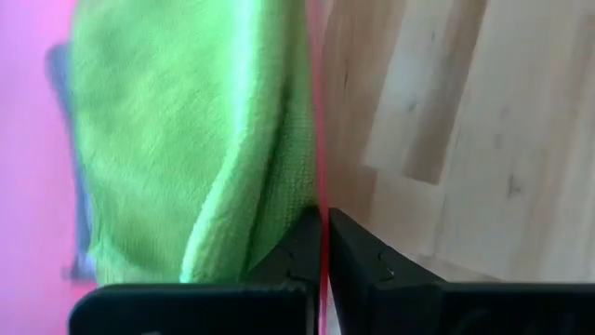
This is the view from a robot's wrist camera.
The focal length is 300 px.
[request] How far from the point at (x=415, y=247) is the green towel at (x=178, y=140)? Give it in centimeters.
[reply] 13.9 centimeters.
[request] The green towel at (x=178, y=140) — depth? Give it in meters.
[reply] 0.159 meters.
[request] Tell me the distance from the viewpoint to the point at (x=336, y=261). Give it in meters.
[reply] 0.085 meters.
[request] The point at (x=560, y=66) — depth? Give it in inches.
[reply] 6.1 inches.
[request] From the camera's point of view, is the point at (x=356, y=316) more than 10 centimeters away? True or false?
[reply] False.
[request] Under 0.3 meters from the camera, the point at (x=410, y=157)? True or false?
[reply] True.
